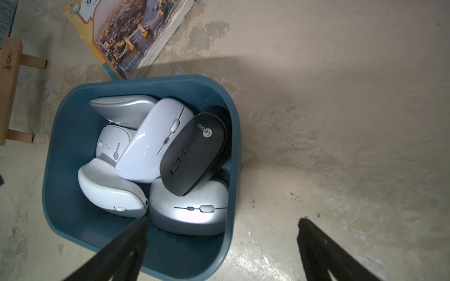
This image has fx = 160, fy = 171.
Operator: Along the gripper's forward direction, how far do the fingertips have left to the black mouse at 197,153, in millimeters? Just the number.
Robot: 74
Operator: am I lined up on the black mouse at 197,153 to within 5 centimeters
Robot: Yes
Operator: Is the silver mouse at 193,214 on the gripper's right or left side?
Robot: left
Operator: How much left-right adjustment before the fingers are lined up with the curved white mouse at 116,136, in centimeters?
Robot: 14.6 left
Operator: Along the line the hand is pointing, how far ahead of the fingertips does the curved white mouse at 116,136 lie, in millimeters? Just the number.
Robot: 130
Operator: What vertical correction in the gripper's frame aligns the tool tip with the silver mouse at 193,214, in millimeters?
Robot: 55 down
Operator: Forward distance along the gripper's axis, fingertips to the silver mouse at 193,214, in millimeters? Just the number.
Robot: 55
